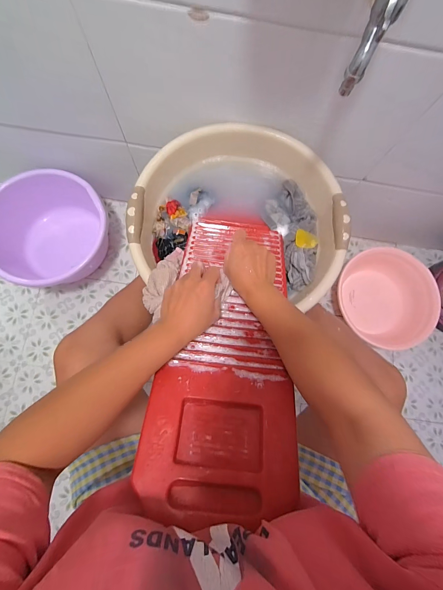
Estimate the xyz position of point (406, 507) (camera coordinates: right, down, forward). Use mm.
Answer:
(141, 162, 204)

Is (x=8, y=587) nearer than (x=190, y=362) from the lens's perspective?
Yes

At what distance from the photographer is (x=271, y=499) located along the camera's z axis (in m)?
0.30

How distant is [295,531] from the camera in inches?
9.16

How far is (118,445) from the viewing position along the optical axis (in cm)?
46.5

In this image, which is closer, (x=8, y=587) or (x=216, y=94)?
(x=8, y=587)

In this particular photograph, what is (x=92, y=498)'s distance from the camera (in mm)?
304

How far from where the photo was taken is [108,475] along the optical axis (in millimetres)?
442

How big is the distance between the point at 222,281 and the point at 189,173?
11.55 inches

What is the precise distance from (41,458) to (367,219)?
1.24 m

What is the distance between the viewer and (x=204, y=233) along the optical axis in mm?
556

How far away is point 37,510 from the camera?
23.7cm

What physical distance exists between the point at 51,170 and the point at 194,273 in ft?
2.17

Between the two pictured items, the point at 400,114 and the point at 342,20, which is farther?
the point at 400,114

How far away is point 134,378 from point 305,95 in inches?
22.28

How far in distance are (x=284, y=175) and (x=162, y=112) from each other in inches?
14.76

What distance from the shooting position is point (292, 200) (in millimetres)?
587

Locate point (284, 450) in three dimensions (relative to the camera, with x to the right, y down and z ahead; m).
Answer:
(0.078, 0.193, 0.331)

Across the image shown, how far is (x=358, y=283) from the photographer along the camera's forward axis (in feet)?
3.08

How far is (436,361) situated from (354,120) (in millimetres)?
825

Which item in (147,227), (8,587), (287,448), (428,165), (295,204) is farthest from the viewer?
(428,165)

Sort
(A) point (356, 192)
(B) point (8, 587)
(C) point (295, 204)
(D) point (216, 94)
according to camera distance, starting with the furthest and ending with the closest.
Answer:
(A) point (356, 192), (D) point (216, 94), (C) point (295, 204), (B) point (8, 587)

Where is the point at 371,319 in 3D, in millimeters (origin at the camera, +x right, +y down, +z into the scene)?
(517, 84, 925)
